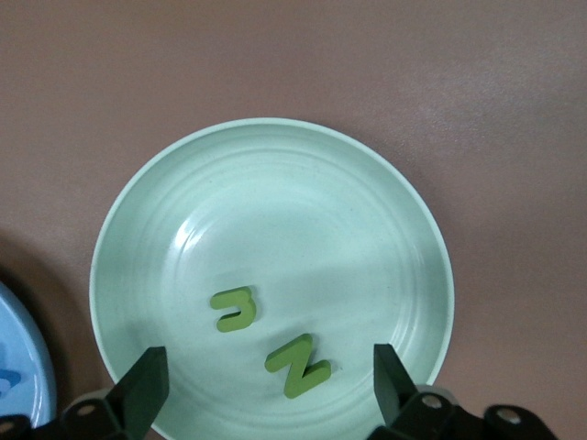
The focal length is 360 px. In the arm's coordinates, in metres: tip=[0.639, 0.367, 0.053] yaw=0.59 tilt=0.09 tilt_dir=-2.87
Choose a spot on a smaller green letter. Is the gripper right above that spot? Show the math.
Smaller green letter: at (247, 310)
Going straight down, the gripper lands at: (284, 312)
Gap right in the picture ~ -0.022 m
Gap up in the picture ~ 0.004 m
Picture right, in the arm's axes = (cos(yaw), sin(yaw)) = (cos(0.59), sin(0.59)) = (0.831, 0.556)
Picture up, in the arm's axes = (-sin(yaw), cos(yaw)) = (-0.556, 0.831)
Move = gap right * picture right + gap up * picture up = -0.022 * (0.831, 0.556) + 0.004 * (-0.556, 0.831) = (-0.021, -0.009) m
Target = tip + move = (0.639, 0.367) + (-0.021, -0.009) = (0.618, 0.358) m
Distance to move = sqrt((-0.021)**2 + (-0.009)**2) = 0.023 m
Lined up (within 0.02 m)? 0.023 >= 0.02, so no
